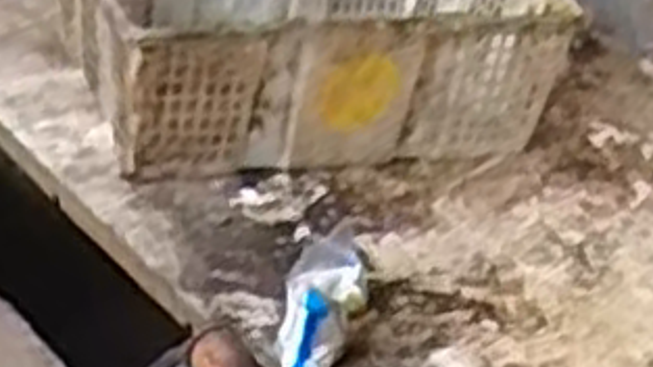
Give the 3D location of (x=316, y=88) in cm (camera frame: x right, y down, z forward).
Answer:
(-1.0, -8.8, 127.6)

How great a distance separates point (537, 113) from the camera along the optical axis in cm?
142.7

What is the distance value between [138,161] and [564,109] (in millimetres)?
509

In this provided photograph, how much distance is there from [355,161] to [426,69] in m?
0.11

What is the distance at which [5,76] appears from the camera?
142.1 centimetres

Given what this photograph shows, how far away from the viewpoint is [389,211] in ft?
4.21

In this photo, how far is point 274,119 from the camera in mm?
1279

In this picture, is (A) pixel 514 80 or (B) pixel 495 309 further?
(A) pixel 514 80

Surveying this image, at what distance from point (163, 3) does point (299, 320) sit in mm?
607

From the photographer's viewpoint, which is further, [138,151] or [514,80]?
[514,80]

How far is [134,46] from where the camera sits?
46.25 inches

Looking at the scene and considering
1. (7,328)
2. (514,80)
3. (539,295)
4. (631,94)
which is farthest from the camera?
(631,94)

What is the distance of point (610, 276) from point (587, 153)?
0.762 ft

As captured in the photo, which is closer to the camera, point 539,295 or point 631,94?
point 539,295

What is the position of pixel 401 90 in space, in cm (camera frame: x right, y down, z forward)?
(7.1, -8.8, 131.8)

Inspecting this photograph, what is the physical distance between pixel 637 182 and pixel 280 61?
1.339ft

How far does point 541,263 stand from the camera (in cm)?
125.5

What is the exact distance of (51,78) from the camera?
140.5 centimetres

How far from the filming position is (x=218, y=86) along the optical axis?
122.7 centimetres

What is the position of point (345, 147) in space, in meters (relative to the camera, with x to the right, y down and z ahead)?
(0.018, -0.035, 1.341)

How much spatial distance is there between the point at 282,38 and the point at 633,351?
39.9cm

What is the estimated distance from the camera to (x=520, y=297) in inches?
47.41

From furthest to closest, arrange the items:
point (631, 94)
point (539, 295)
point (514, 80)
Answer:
point (631, 94), point (514, 80), point (539, 295)
